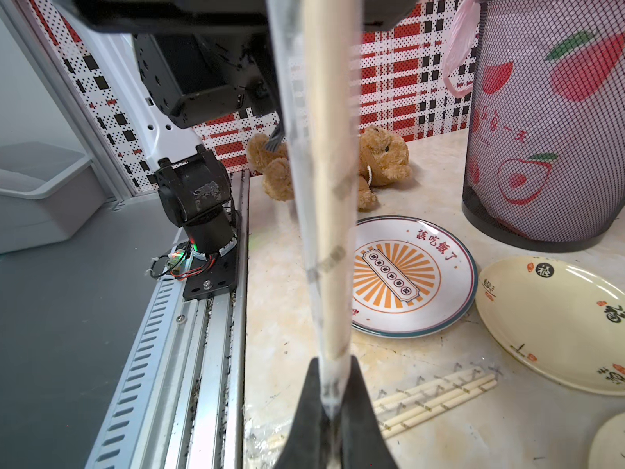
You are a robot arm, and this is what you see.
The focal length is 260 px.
1. Which is the far one, pixel (68, 377) or pixel (216, 107)? Reply in plain English.
Given pixel (68, 377) and pixel (216, 107), the farther one from the lens is pixel (68, 377).
2. Which is the far one, pixel (27, 197) or pixel (516, 421)? Reply in plain English.
Given pixel (27, 197) and pixel (516, 421), the farther one from the lens is pixel (27, 197).
3. Which is the far one, pixel (604, 340) or pixel (368, 160)? Reply in plain English.
Given pixel (604, 340) and pixel (368, 160), the farther one from the lens is pixel (368, 160).
4. Depth estimate for pixel (111, 283), please. Report lengths in inches. Reply in plain English.
In camera coordinates, pixel (111, 283) has a depth of 16.9 inches.
